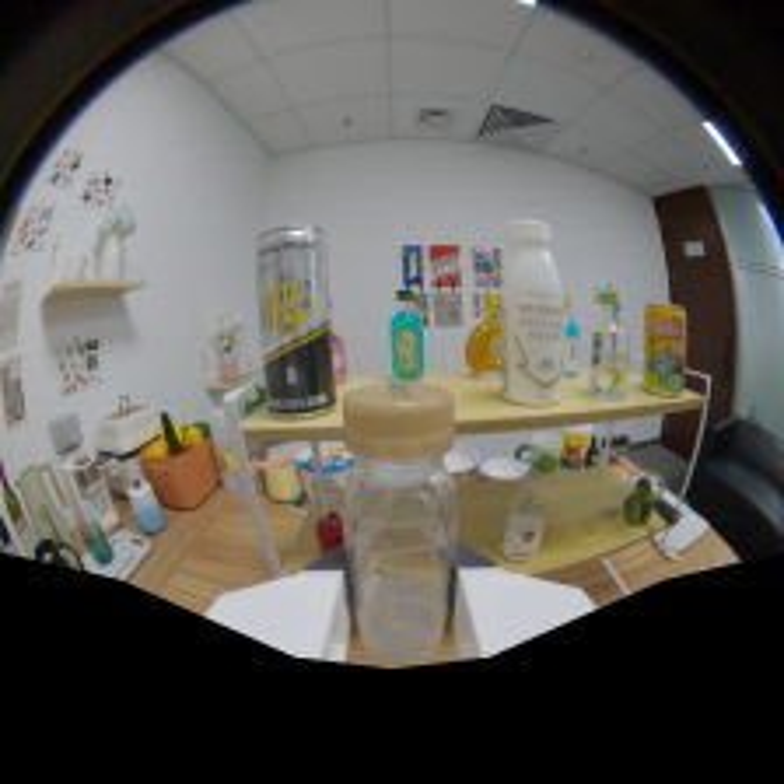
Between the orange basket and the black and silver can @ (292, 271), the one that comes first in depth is the black and silver can.
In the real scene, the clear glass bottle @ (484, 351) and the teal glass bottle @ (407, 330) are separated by 8.7 cm, point to point.
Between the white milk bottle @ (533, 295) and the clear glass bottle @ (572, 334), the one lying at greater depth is the clear glass bottle.
